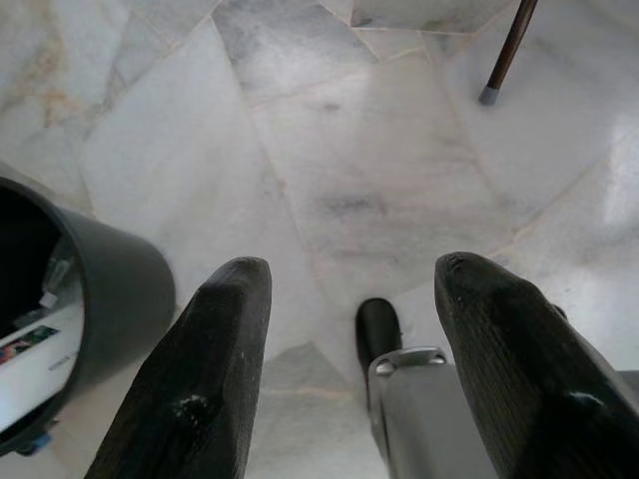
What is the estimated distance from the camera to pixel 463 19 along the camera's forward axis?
25.42 inches

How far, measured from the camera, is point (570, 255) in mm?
616

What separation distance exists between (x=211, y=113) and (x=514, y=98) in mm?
495

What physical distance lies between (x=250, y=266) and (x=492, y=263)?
0.053 meters

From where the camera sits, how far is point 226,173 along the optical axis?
0.662m

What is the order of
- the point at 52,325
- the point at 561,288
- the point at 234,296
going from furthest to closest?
the point at 561,288 → the point at 52,325 → the point at 234,296

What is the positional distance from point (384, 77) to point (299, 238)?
0.297m

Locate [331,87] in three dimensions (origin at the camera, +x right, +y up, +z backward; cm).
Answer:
(1.5, 24.5, -65.6)

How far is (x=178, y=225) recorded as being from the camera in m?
0.663

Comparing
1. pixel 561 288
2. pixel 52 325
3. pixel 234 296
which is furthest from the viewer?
pixel 561 288

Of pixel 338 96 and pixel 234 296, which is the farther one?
pixel 338 96

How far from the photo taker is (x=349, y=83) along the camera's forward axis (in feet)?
2.146

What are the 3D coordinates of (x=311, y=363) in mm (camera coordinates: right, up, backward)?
(-19, -201, -631)

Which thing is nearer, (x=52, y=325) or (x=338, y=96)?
(x=52, y=325)

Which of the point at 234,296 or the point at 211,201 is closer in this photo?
the point at 234,296

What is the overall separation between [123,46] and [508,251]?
73.0cm

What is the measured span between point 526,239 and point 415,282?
0.610ft

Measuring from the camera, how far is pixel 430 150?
641mm

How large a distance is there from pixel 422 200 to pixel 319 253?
0.612 feet

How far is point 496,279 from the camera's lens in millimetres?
76

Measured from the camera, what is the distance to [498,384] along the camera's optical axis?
2.69 inches

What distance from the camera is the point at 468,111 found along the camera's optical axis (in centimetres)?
63.9

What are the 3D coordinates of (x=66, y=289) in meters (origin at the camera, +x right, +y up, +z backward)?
(-0.408, -0.085, -0.631)
